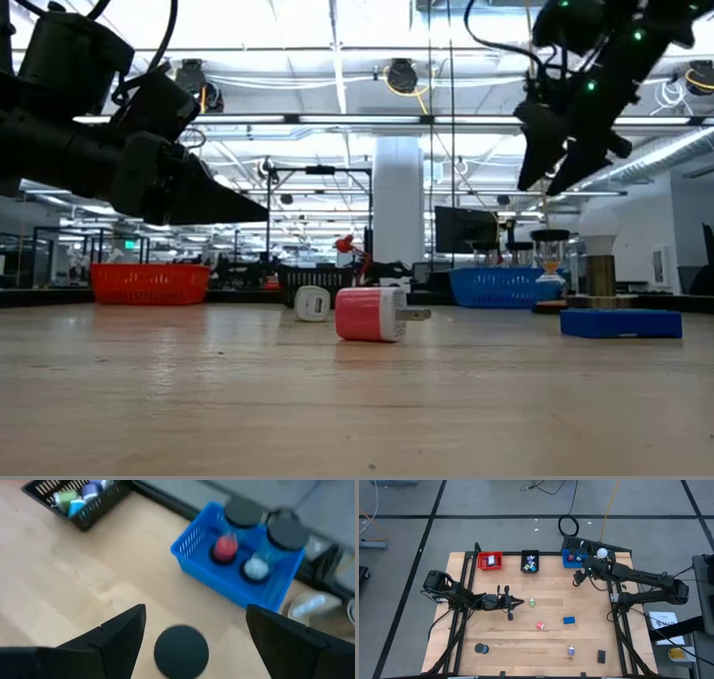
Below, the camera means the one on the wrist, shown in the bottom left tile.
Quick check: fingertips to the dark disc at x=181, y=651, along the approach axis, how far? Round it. 2 centimetres
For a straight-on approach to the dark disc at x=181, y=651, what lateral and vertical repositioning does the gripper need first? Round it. Left 1 centimetre, down 5 centimetres
